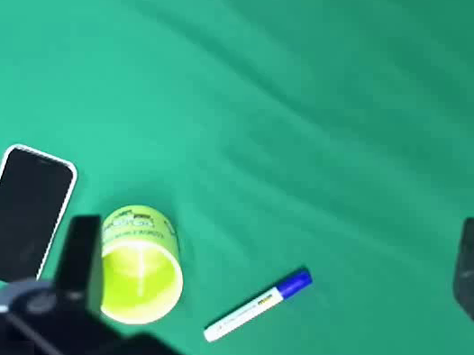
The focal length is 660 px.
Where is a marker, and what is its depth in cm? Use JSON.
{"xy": [251, 309], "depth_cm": 72.1}
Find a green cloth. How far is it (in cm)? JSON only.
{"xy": [391, 61], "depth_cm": 65.7}
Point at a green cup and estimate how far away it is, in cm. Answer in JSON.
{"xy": [143, 281], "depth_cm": 65.6}
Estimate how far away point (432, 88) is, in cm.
66.6
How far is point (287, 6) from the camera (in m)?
0.638
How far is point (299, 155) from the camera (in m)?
0.682
